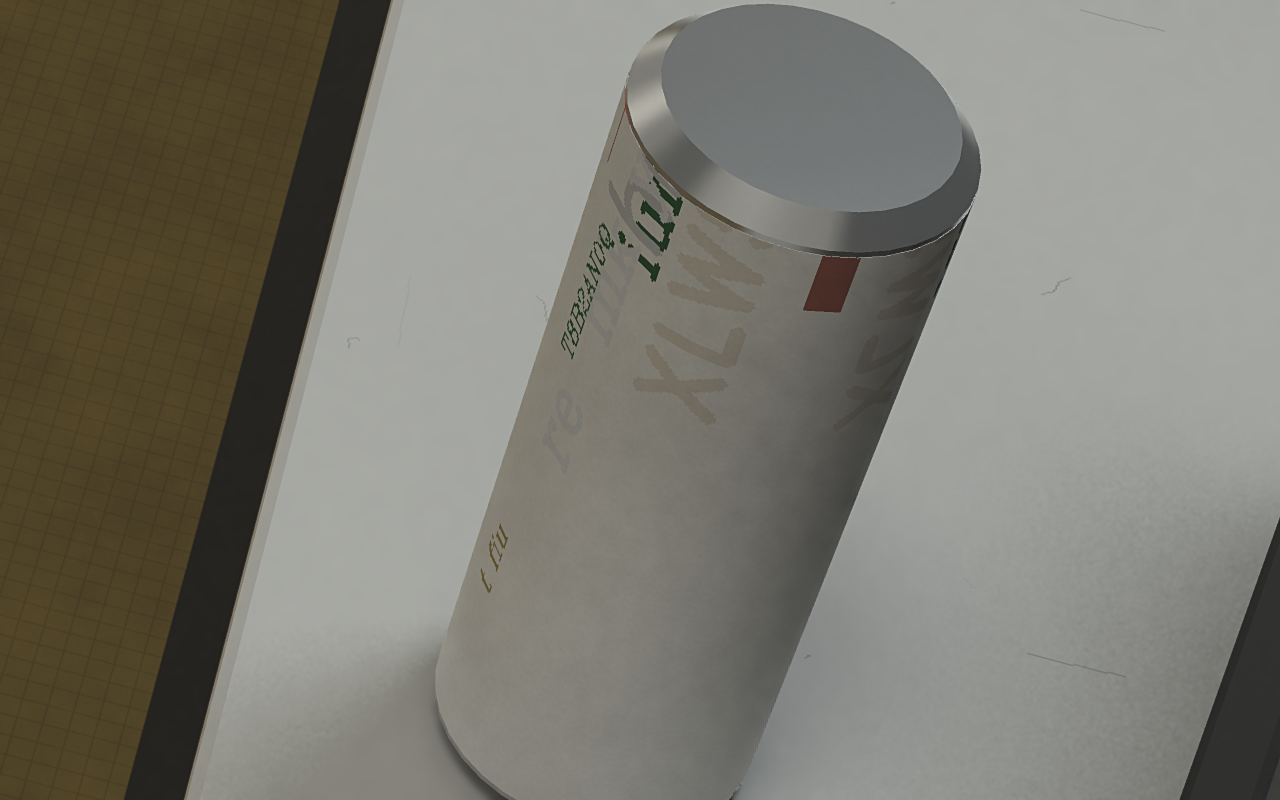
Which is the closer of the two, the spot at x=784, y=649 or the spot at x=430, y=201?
spot at x=784, y=649
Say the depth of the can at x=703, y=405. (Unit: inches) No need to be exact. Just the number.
28
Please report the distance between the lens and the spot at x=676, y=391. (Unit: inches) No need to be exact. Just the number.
28
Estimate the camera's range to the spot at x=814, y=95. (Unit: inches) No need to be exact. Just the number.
28
